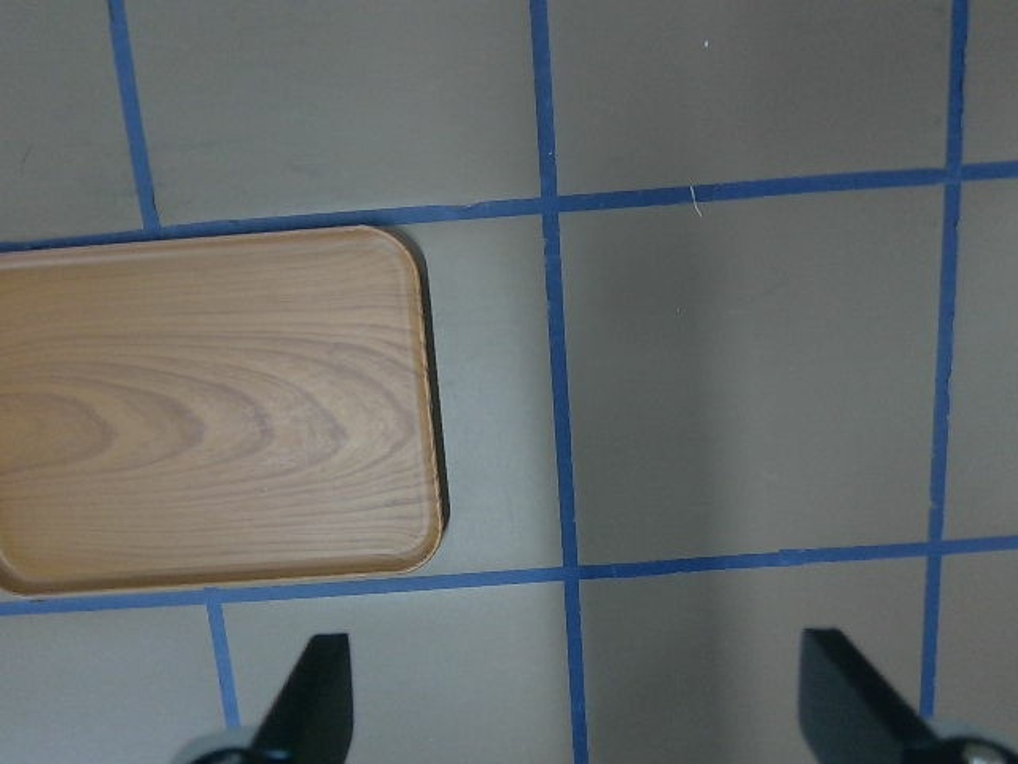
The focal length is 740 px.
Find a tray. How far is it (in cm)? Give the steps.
Position in the image: (217, 405)
Edges: (202, 239), (224, 582)
Size in the image = √((224 - 202)² + (582 - 239)²) = 344 px
Physical size ≈ 22.6 cm
Distance = focal length × physical size / size in the image = 740 × 22.6 / 344 = 48.6 cm
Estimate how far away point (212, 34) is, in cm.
42.6
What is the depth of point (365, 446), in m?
0.473
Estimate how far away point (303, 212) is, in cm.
44.6
